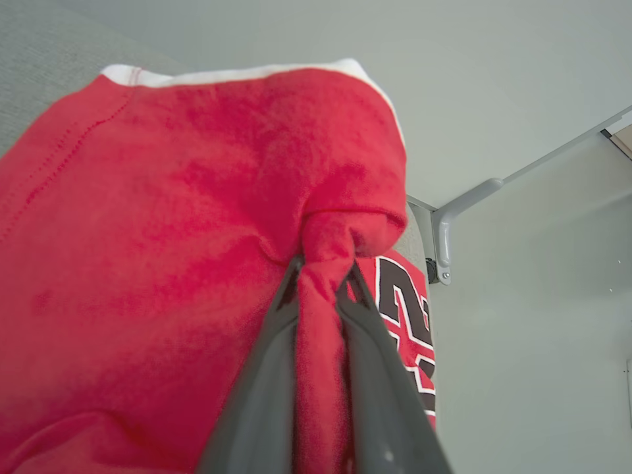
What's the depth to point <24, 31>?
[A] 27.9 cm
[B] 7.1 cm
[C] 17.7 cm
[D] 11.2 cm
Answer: [C]
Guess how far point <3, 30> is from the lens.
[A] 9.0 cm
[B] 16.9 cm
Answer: [B]
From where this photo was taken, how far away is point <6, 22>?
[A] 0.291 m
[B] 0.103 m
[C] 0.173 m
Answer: [C]
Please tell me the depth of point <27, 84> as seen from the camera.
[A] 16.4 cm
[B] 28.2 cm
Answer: [A]
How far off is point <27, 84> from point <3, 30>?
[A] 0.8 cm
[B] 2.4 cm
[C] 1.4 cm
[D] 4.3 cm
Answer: [D]
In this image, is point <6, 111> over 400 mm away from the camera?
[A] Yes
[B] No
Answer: [B]
